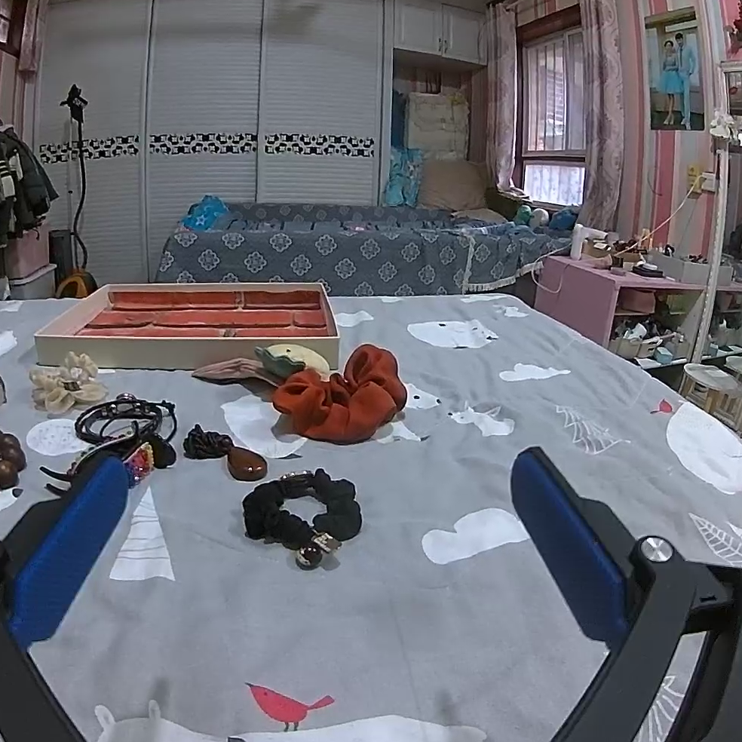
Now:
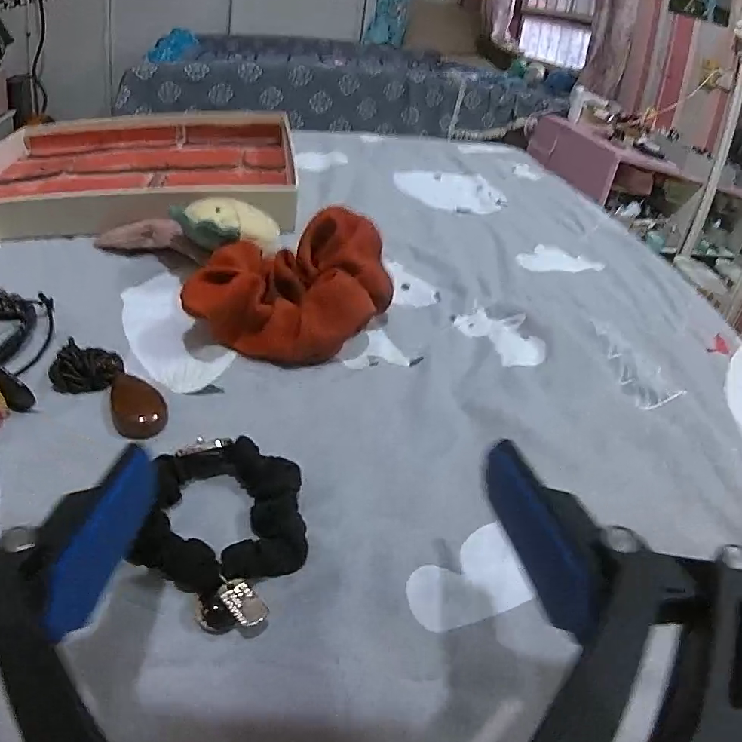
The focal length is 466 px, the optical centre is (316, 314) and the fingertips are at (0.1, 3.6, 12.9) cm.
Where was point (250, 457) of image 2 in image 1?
[324, 481]
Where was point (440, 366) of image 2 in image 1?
[441, 439]
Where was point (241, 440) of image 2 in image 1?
[318, 471]
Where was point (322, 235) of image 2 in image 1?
[359, 363]
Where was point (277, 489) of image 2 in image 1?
[342, 494]
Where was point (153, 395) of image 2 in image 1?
[256, 457]
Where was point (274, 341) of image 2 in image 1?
[332, 428]
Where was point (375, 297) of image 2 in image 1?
[395, 398]
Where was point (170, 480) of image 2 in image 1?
[277, 493]
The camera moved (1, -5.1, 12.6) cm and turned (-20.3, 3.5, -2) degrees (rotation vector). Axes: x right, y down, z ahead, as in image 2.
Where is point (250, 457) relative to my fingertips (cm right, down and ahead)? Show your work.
Same point in image 1: (324, 481)
Lens distortion: small
With the camera's turn undone = (324, 481) rotated by (20.3, -3.5, 2) degrees = (293, 309)
Shift in y = 309 - 457 = -148 px
Pixels from centre = 309 - 314 = -5 px
Depth = (focal length * move down - pixels from centre * move ahead) / shift = (466 * (-5.1) - (-5) * 12.6) / (-148) = (-2376.6 - (-63)) / (-148) = -2313.6 / (-148) = 15.6 cm
Right of the camera ~ -2.3 cm
Down from the camera ~ 5.0 cm
From the fingertips = (right, down, depth) - fingertips = (-2.3, 5.0, 15.6) - (0.1, 3.6, 12.9) = (-2.4, 1.4, 2.7) cm
Is that point where the fingertips would close? no
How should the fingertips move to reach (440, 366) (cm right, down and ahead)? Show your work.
Same point in image 1: (441, 439)
Lens distortion: too large to triangulate
Estimated depth ~ 22.6 cm
Right of the camera ~ 6.2 cm
Down from the camera ~ 2.6 cm
From the fingertips = (right, down, depth) - fingertips = (6.2, 2.6, 22.6) - (0.1, 3.6, 12.9) = (6.1, -1.0, 9.7) cm
Is that point where the fingertips would close? no
